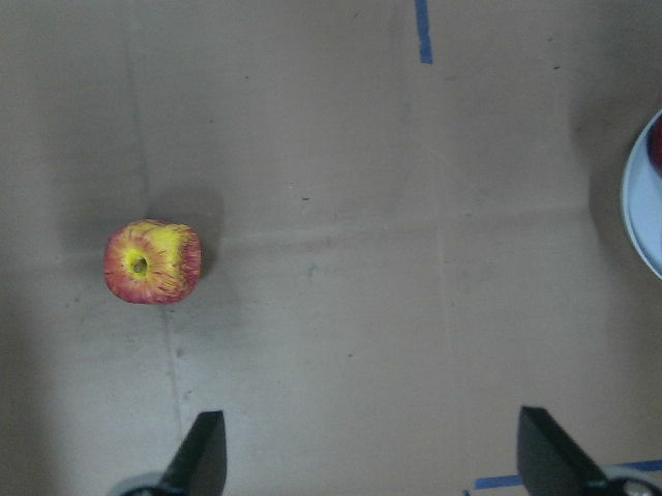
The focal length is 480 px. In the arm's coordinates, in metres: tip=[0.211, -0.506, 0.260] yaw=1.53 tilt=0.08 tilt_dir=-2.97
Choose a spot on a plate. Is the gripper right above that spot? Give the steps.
Plate: at (642, 181)
Going straight down, the gripper lands at: (353, 310)
Error right in the picture: about 0.246 m
Error up in the picture: about 0.106 m
Picture right, in the arm's axes = (cos(yaw), sin(yaw)) = (cos(1.53), sin(1.53)) = (0.041, 0.999)
Picture up, in the arm's axes = (-sin(yaw), cos(yaw)) = (-0.999, 0.041)
Move = error right * picture right + error up * picture up = 0.246 * (0.041, 0.999) + 0.106 * (-0.999, 0.041) = (-0.096, 0.250) m
Goal = tip + move = (0.211, -0.506) + (-0.096, 0.250) = (0.115, -0.256) m
Length of the move = sqrt((-0.096)^2 + 0.250^2) = 0.268 m
Lined up (within 0.02 m)? 0.268 >= 0.02, so no
